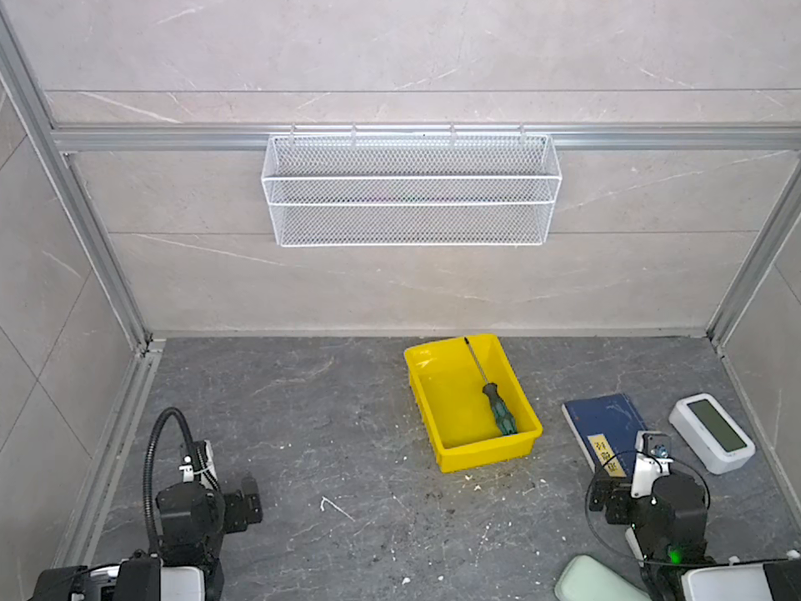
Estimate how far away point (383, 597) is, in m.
0.893
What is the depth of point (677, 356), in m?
1.207
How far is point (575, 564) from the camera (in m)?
0.882
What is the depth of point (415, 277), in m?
1.167
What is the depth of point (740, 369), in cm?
123.0
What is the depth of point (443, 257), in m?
1.126
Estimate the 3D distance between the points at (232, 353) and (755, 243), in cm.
101.2
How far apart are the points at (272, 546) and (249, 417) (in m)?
0.260
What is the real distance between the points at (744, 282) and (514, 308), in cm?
43.5
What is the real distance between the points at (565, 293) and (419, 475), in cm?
48.0
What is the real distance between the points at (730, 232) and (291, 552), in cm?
94.8
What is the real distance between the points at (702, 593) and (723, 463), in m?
0.411
